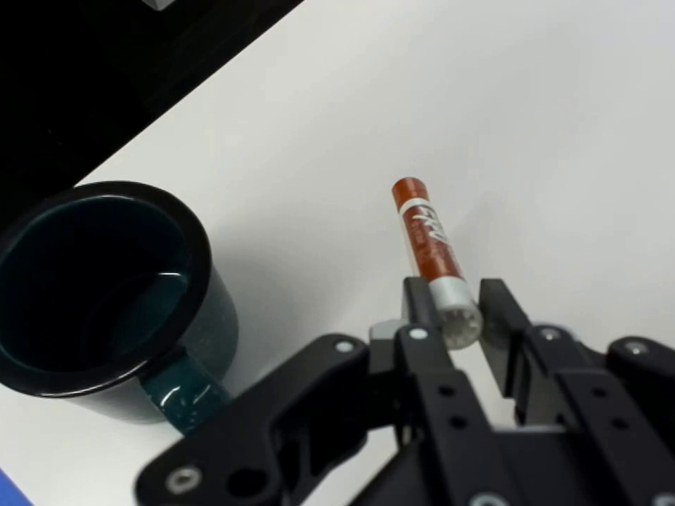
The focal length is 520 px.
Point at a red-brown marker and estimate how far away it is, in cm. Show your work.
Location: (430, 242)
Endpoints: (415, 270), (453, 255)
Size in the image = sqrt((453 - 415)^2 + (270 - 255)^2) = 41 px
Physical size: about 1.6 cm
Distance from the camera = focal length * physical size / size in the image = 520 * 1.6 / 41 = 20.3 cm
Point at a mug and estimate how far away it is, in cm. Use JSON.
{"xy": [214, 327], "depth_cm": 25.2}
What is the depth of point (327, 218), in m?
0.347
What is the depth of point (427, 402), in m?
0.093
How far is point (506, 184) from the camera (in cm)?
36.0
